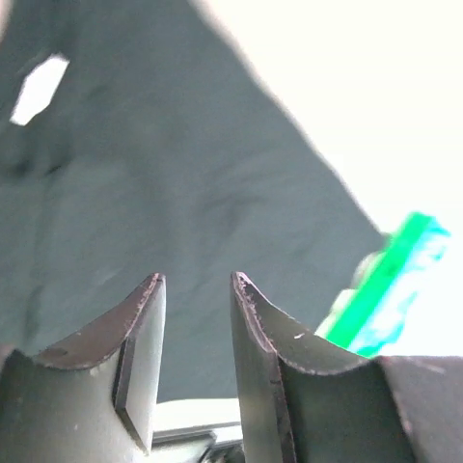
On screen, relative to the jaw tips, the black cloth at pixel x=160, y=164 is higher.
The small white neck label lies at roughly 23.7 cm from the camera.
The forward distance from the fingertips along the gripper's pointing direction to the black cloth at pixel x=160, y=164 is 17.2 cm.
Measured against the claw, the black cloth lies left.
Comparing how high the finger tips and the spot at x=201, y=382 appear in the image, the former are higher.
